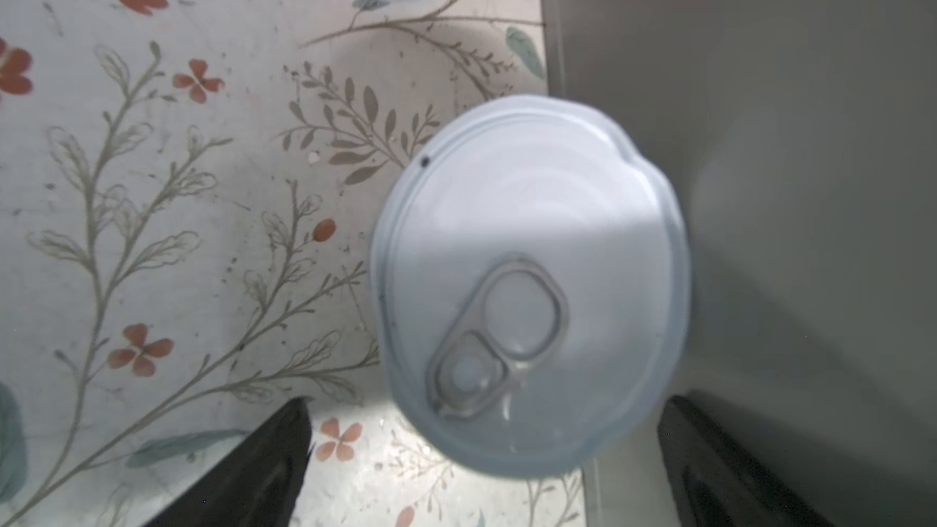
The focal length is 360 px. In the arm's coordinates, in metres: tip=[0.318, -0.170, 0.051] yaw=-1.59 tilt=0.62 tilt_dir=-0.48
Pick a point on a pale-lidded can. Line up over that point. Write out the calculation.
Pale-lidded can: pixel (528, 280)
Going straight down, the gripper lands at: (482, 421)
Gap right in the image ≈ 0.002 m
Gap up in the image ≈ 0.036 m
Image right, in the arm's axes = (cos(yaw), sin(yaw)) = (cos(-1.59), sin(-1.59)) = (-0.019, -1.000)
Image up, in the arm's axes = (-sin(yaw), cos(yaw)) = (1.000, -0.019)
Move = gap right * image right + gap up * image up = 0.002 * (-0.019, -1.000) + 0.036 * (1.000, -0.019) = (0.036, -0.003) m
Target = tip + move = (0.318, -0.170) + (0.036, -0.003) = (0.354, -0.173) m
Length of the move = sqrt(0.036^2 + (-0.003)^2) = 0.036 m
Lined up already (within 0.02 m)? 0.036 >= 0.02, so no
